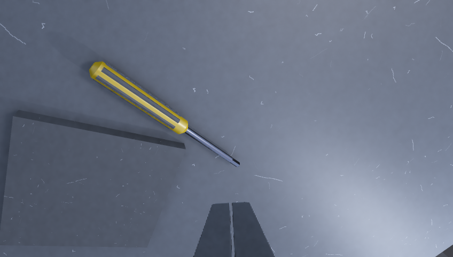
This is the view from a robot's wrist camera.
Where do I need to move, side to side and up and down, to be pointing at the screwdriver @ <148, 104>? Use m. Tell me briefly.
0.051 metres left and 0.000 metres up, then it's aligned.
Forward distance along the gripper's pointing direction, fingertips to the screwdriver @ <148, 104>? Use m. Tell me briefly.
Close to 0.095 metres.
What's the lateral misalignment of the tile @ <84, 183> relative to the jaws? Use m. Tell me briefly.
For the tile @ <84, 183>: 0.102 metres left.
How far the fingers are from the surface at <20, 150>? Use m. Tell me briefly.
roughly 0.152 metres
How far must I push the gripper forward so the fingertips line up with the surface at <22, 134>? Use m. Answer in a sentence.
It's 0.078 metres.
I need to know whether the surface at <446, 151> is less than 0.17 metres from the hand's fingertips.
No.
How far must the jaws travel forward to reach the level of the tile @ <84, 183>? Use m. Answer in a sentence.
I'd say 0.086 metres.
